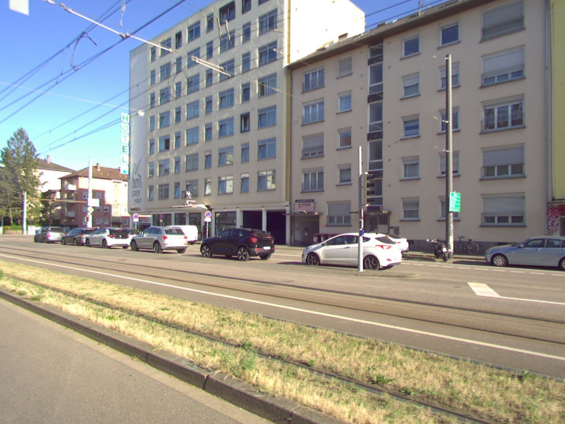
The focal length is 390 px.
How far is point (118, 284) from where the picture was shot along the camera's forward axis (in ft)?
35.5

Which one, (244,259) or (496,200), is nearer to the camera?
(244,259)

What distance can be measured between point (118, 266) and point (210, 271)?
465cm

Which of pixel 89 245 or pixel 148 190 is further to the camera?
pixel 148 190

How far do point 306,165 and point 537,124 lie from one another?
1648 cm

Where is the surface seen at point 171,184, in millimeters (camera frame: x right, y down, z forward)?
(-12831, -3069, 45653)

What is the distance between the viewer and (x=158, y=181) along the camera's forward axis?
156 ft

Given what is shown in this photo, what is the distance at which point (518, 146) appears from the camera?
74.0 ft

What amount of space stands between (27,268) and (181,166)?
98.8 feet

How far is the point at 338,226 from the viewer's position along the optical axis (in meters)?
30.6

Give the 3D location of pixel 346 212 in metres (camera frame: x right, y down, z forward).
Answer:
(4.87, 0.08, 30.27)

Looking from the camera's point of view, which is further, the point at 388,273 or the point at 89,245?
the point at 89,245

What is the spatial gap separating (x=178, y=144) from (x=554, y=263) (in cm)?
3847

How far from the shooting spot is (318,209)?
31838 mm

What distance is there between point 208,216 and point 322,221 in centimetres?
1216

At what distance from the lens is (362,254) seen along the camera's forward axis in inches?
600

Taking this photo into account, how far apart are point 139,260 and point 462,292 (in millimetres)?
14903

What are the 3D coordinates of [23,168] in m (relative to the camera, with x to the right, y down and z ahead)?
(-48.96, -8.01, 74.87)

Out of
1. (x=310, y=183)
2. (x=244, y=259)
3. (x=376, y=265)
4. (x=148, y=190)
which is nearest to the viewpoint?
(x=376, y=265)

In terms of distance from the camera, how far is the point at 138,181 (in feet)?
169

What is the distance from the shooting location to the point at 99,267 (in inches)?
630

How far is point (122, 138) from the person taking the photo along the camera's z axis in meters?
52.7

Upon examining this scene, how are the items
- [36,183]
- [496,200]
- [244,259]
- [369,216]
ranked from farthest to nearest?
1. [36,183]
2. [369,216]
3. [496,200]
4. [244,259]
